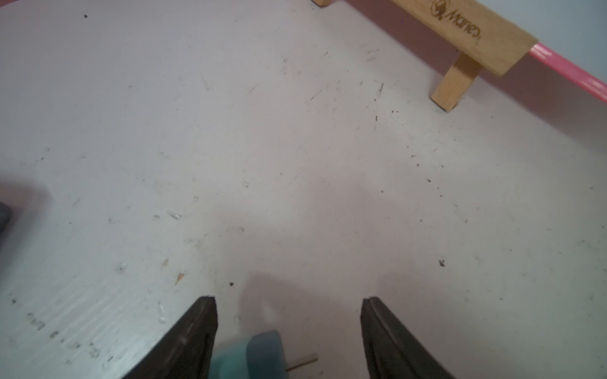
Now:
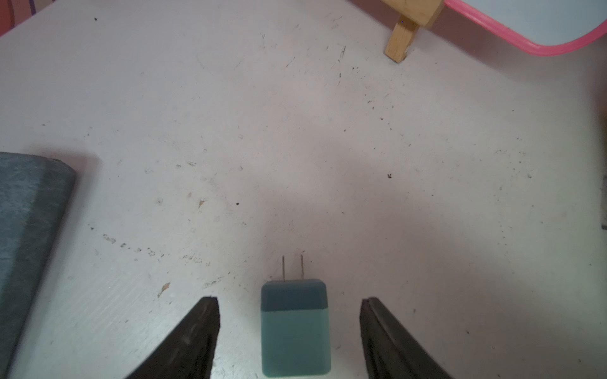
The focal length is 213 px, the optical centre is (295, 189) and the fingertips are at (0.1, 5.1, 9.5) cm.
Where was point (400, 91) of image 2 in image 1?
[450, 147]
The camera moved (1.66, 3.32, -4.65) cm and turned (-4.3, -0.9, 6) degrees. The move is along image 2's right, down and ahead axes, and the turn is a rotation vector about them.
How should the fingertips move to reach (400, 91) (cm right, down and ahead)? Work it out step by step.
In image 1: (450, 147)
Lens distortion: small
Without the rotation = (450, 147) rotated by (4.3, 0.9, -6) degrees = (452, 113)
Parallax in x = 452 − 400 = 52 px
Pixels from centre = 452 − 295 = 157 px
Depth = (focal length × move right − pixels from centre × move ahead) / parallax = (213 × 1.66 − 157 × (-4.65)) / 52 = (353.58 − (-730.05)) / 52 = 1083.63 / 52 = 20.8 cm
Right of the camera ≈ 10.3 cm
Down from the camera ≈ -8.9 cm
Offset = (right, down, depth) − fingertips = (10.3, -8.9, 20.8) − (0.1, 5.1, 9.5) = (10.2, -14.0, 11.3) cm
Between the fingers? no
